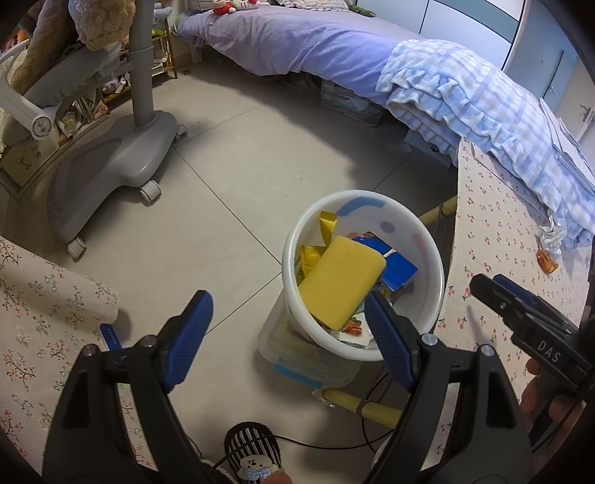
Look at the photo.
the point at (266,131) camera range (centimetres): 76.9
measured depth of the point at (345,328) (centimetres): 24.2
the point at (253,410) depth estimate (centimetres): 37.5
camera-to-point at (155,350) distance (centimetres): 6.6
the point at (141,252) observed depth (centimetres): 52.3
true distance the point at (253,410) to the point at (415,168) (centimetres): 90.9
